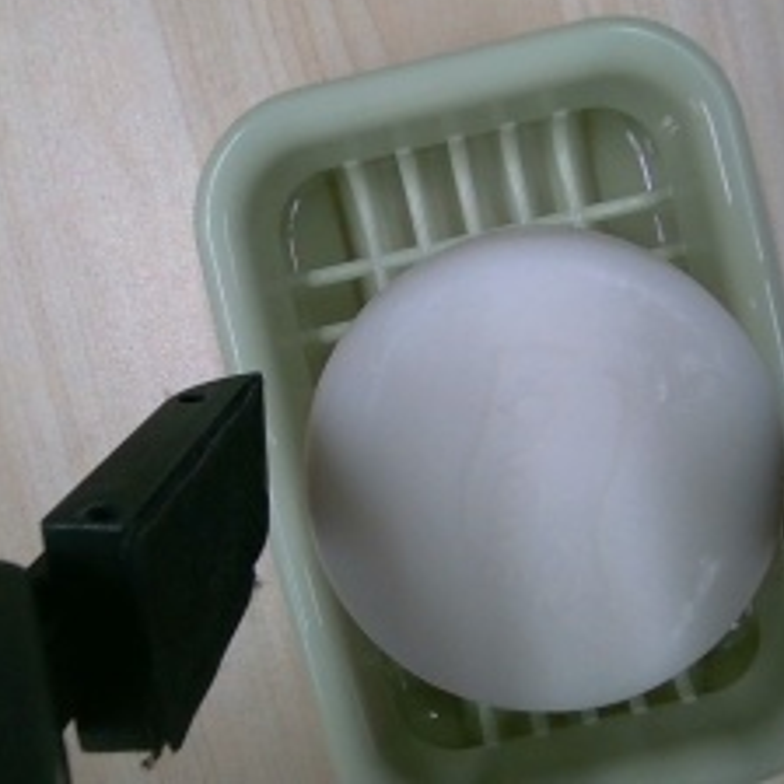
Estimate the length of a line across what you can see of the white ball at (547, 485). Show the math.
Physical size ≈ 6.2 cm
Edges: (547, 229), (547, 708)
Size in the image = 708 − 229 = 479 px
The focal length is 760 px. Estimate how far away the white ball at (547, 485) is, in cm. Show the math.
Depth = focal length × physical size / size in the image = 760 × 6.2 / 479 = 9.8 cm
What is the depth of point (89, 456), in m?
0.15
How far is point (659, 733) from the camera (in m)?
0.13
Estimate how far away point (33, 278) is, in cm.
14.8
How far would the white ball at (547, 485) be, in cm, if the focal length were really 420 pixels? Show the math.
Depth = focal length × physical size / size in the image = 420 × 6.2 / 479 = 5.4 cm
